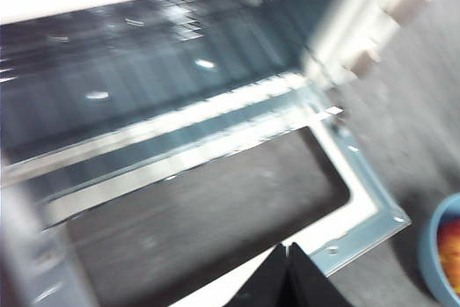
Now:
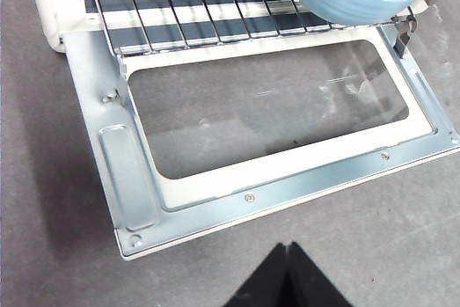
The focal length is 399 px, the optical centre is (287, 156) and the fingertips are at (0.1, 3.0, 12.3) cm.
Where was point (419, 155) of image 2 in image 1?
[368, 242]
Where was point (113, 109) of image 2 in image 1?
[48, 268]
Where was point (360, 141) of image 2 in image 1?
[310, 236]
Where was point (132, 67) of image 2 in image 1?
[63, 214]
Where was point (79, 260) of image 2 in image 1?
out of view
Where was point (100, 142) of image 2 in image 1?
out of view
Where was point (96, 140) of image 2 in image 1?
out of view
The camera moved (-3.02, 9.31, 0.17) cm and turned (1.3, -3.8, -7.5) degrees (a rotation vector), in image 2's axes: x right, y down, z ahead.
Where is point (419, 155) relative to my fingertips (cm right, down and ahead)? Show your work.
In image 1: (368, 242)
Lens distortion: small
With the camera's turn undone = (368, 242) rotated by (-1.3, 3.8, 7.5) degrees = (384, 265)
Shift in y = 265 - 155 = 110 px
Pixels from centre = 265 - 156 = 109 px
Depth = (focal length * move down - pixels from centre * move ahead) / shift = (399 * 9.31 - 109 * 0.17) / 110 = (3714.69 - 18.53) / 110 = 3696.16 / 110 = 33.6 cm
Right of the camera = (x - centre x) * depth / focal length = (419 - 287) * 33.6 / 399 = 11.1 cm
Down from the camera = (y - centre y) * depth / focal length = (155 - 156) * 33.6 / 399 = -0.1 cm
From the fingertips = (right, down, depth) - fingertips = (11.1, -0.1, 33.6) - (0.1, 3.0, 12.3) = (11.0, -3.1, 21.3) cm
Between the fingers? no
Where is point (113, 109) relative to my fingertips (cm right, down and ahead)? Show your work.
In image 1: (48, 268)
Lens distortion: small
With the camera's turn undone = (48, 268) rotated by (-1.3, 3.8, 7.5) degrees = (69, 244)
Shift in y = 244 - 109 = 135 px
Pixels from centre = 244 - 156 = 88 px
Depth = (focal length * move down - pixels from centre * move ahead) / shift = (399 * 9.31 - 88 * 0.17) / 135 = (3714.69 - 14.96) / 135 = 3699.73 / 135 = 27.4 cm
Right of the camera = (x - centre x) * depth / focal length = (113 - 287) * 27.4 / 399 = -11.9 cm
Down from the camera = (y - centre y) * depth / focal length = (109 - 156) * 27.4 / 399 = -3.2 cm
From the fingertips = (right, down, depth) - fingertips = (-11.9, -3.2, 27.4) - (0.1, 3.0, 12.3) = (-12.0, -6.2, 15.1) cm
Between the fingers? no
